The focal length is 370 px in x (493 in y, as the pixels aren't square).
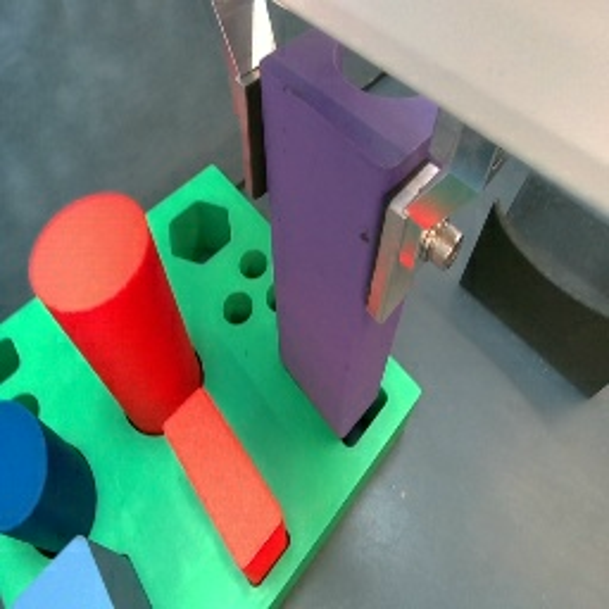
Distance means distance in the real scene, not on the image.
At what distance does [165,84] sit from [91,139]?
0.076m

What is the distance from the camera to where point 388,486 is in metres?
0.260

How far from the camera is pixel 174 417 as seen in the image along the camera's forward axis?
17.8 cm

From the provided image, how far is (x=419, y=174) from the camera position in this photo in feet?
0.373

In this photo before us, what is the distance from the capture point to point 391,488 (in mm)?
259

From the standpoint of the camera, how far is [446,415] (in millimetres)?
282

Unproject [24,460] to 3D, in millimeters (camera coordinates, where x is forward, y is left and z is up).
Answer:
(171, 126, -53)

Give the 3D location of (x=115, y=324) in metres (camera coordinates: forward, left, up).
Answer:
(0.157, 0.077, -0.006)

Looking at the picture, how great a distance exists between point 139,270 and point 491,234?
0.836 feet

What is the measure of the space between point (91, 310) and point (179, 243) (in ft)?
0.582

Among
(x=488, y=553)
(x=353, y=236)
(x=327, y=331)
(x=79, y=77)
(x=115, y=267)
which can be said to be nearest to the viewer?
(x=353, y=236)

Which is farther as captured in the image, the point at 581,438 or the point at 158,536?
the point at 581,438

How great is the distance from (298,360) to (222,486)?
0.252ft

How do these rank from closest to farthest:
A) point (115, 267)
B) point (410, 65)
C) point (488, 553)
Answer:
point (410, 65), point (115, 267), point (488, 553)

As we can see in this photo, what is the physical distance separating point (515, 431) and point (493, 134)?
26.3 centimetres

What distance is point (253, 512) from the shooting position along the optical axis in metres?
0.159

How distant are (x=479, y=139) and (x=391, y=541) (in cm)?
21.5

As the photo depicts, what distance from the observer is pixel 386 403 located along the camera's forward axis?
23.5 cm

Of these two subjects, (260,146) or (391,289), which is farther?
(260,146)

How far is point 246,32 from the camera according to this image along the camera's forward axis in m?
0.127

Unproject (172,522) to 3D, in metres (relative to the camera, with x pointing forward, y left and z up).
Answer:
(0.205, 0.069, -0.089)

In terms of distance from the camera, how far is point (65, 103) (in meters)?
0.302

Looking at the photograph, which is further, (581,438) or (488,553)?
(581,438)
